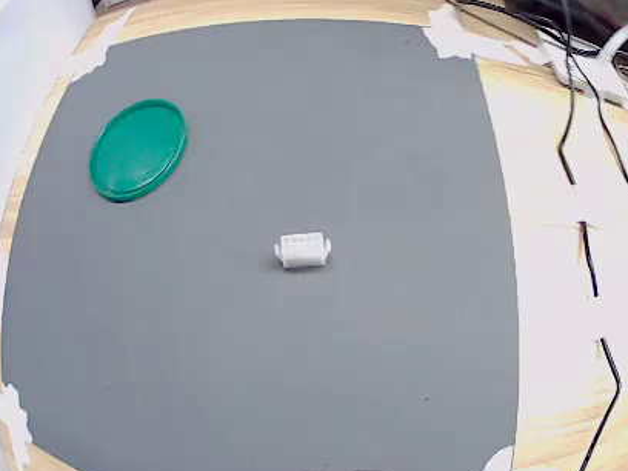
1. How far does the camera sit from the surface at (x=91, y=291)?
~25.4cm
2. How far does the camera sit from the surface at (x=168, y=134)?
~29.1cm
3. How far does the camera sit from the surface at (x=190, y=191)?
~27.7cm
